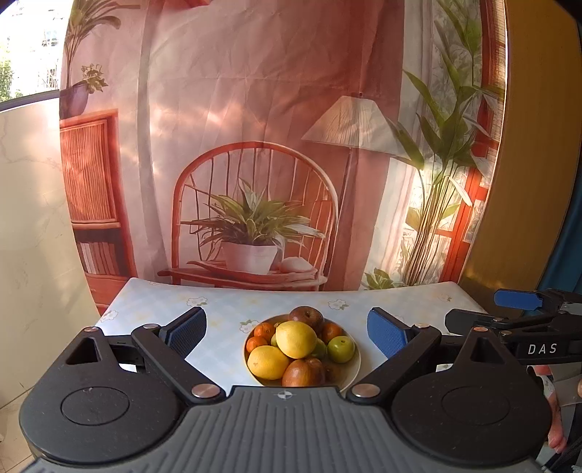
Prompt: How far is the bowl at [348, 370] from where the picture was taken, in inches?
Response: 15.6 in

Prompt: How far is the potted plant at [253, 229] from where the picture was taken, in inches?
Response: 25.2 in

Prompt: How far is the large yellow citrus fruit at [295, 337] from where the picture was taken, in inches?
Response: 14.3 in

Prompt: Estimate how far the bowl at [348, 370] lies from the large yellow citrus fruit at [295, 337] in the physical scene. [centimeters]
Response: 11.8 cm

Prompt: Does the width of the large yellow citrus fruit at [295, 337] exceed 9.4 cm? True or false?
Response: False

